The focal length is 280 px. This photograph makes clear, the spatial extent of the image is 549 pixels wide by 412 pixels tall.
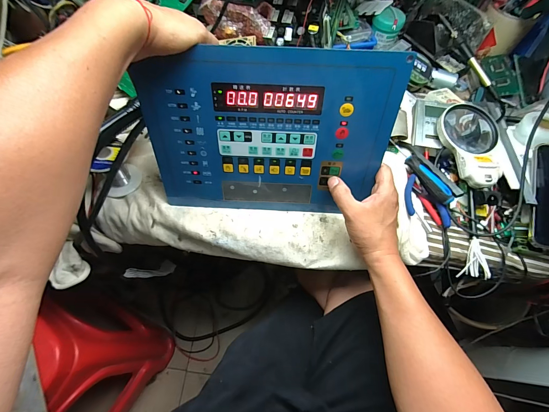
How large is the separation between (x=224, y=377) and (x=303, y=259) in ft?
0.697

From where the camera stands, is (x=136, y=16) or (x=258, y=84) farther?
(x=258, y=84)

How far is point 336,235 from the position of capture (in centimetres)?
42.5

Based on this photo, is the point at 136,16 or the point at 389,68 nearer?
the point at 136,16

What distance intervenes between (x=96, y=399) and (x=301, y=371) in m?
0.742

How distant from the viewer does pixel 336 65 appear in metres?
0.302

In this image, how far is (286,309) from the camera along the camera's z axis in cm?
53.2

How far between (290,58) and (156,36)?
0.132m

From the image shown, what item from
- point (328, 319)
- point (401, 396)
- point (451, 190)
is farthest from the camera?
point (328, 319)

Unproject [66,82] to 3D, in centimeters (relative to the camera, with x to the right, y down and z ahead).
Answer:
(-13.7, -8.1, 18.5)

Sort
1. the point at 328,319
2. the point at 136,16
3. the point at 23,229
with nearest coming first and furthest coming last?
the point at 23,229, the point at 136,16, the point at 328,319

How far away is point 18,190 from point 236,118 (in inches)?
9.18

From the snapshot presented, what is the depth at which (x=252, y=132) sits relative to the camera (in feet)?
1.164

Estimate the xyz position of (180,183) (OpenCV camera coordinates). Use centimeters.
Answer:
(-13.9, -3.3, 41.7)

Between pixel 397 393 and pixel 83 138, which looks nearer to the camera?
pixel 83 138

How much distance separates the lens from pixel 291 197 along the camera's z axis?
0.424m

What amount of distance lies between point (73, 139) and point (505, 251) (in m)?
0.550

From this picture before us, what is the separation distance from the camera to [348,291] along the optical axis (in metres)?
0.489

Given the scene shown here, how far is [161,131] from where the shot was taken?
361 millimetres

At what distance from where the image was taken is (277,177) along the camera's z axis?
401 millimetres

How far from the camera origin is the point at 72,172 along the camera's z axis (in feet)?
0.608

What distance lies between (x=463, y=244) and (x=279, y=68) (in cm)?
37.2

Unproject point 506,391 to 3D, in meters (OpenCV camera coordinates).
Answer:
(0.559, 0.448, 0.678)
